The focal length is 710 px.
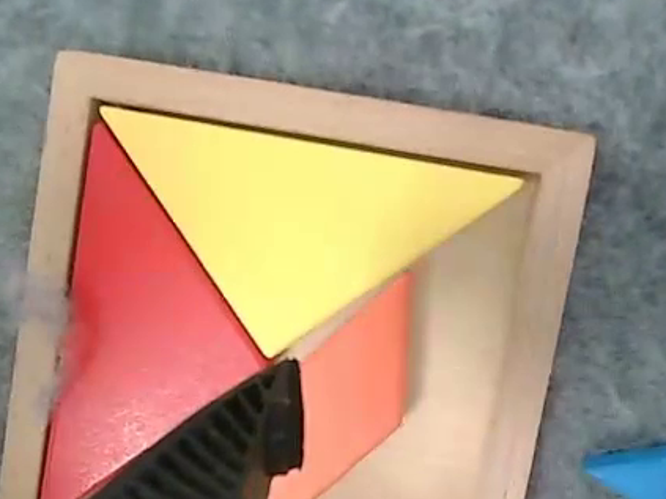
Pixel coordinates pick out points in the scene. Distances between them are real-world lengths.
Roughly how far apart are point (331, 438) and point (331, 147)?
66 mm

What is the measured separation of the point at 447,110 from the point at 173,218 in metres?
0.066

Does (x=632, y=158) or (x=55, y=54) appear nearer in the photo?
(x=632, y=158)

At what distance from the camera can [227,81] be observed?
0.524 feet

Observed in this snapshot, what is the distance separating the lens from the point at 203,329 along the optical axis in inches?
6.37

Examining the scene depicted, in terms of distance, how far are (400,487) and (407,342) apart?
3.5 cm

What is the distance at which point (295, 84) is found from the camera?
166 mm

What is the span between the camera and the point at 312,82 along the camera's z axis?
166 millimetres

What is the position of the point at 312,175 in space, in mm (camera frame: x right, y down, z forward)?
(-4, -16, 157)

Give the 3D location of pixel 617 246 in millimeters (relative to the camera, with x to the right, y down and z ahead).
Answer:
(63, -1, 156)

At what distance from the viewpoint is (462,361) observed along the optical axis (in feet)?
0.523

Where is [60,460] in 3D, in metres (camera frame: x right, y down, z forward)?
(-0.064, 0.050, 0.169)

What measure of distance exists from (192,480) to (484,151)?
92mm

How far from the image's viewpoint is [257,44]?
0.549 feet

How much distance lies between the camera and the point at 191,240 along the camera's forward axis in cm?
16.2

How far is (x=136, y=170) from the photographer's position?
0.164m

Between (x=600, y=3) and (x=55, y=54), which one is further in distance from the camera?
(x=55, y=54)

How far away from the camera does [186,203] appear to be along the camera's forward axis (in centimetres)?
16.2
